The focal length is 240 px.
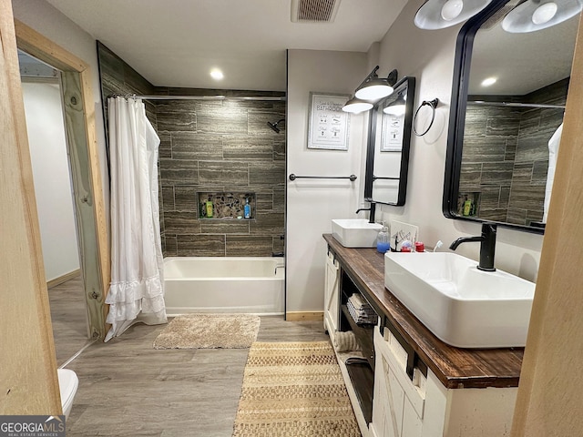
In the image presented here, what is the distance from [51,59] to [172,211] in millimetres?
1802

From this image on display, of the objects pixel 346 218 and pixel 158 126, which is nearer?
pixel 346 218

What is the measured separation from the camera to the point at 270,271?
10.4ft

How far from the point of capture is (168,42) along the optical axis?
2012mm

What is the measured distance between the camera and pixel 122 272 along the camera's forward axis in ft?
6.88

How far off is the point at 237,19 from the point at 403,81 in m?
1.22

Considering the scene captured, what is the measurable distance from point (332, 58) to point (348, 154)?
2.73 ft

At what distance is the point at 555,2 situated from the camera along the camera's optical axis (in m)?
0.79

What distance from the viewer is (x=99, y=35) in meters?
1.91

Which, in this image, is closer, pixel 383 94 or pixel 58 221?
pixel 383 94

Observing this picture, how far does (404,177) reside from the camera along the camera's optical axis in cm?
164

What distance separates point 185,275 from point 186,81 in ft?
7.63

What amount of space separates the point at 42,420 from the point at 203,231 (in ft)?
8.85

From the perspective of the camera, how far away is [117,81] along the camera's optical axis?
7.34 feet

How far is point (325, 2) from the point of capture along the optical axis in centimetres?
152

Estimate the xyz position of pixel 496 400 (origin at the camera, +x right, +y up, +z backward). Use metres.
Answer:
(0.49, -0.44, -0.59)

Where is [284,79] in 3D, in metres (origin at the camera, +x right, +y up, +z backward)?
(-0.08, 1.54, -2.71)

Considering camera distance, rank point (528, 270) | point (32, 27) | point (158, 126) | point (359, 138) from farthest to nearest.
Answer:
point (158, 126), point (359, 138), point (32, 27), point (528, 270)

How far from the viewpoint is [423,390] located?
0.70 m

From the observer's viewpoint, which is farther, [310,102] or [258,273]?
[258,273]

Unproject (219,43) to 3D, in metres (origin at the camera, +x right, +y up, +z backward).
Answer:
(-0.59, 1.44, -2.01)

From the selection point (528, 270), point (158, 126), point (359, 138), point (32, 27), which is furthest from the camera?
point (158, 126)

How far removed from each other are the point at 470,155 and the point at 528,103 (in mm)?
270
